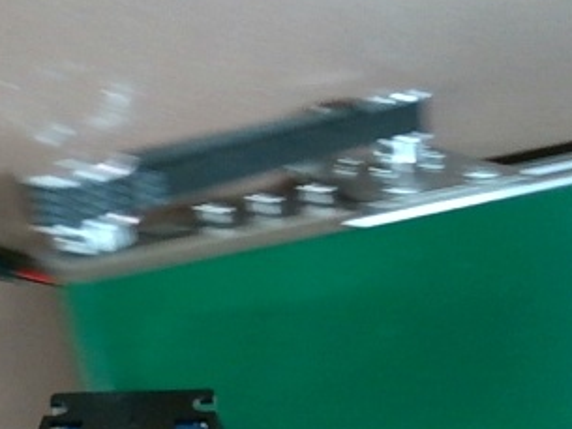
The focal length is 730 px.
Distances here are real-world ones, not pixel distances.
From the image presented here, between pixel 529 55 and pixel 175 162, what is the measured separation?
155 mm

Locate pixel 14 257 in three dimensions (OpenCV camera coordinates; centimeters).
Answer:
(-9.2, 1.4, 23.7)

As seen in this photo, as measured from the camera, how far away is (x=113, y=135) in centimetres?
24.1

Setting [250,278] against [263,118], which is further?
[263,118]

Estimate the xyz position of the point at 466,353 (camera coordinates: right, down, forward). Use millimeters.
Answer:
(53, 42, 225)

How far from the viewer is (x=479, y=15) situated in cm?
27.4

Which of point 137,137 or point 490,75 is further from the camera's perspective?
point 490,75

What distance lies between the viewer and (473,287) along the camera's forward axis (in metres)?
0.220

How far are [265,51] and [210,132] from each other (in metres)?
0.032

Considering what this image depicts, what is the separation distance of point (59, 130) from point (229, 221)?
7.5cm

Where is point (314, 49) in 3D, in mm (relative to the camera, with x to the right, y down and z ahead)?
(8, -55, 257)

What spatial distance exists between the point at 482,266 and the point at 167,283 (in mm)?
92

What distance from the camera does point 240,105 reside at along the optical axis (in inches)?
9.95

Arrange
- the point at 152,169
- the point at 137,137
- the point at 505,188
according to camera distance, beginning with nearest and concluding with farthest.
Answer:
the point at 152,169
the point at 505,188
the point at 137,137

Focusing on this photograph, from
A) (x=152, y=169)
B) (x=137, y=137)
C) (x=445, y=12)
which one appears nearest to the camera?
(x=152, y=169)

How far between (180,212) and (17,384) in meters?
0.107

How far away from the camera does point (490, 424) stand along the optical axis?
233 millimetres

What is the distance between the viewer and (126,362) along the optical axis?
192 mm

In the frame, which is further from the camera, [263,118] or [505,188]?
[263,118]

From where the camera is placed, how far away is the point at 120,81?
0.779 feet

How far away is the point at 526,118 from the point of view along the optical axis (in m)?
0.290

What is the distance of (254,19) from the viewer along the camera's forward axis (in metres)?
0.247

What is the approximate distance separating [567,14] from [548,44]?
0.039ft
